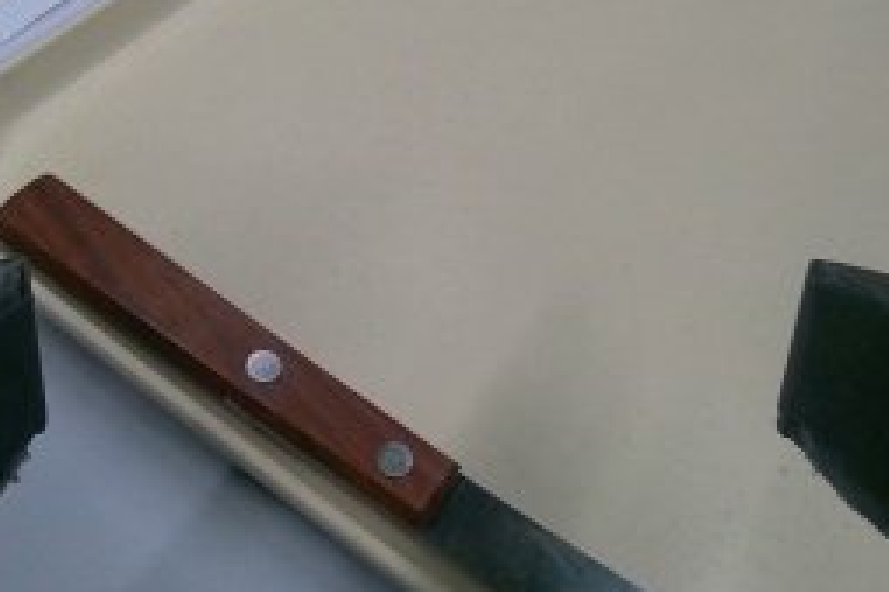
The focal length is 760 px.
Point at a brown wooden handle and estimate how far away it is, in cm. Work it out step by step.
Position in the image: (222, 348)
Endpoints: (12, 198), (438, 504)
Size in pixels = sqrt((438 - 12)^2 + (504 - 198)^2) = 525 px
Real size: about 9.8 cm
Depth = focal length * real size / size in pixels = 760 * 9.8 / 525 = 14.2 cm
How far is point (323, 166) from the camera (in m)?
0.175
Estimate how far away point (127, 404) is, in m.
0.139
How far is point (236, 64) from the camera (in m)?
0.191
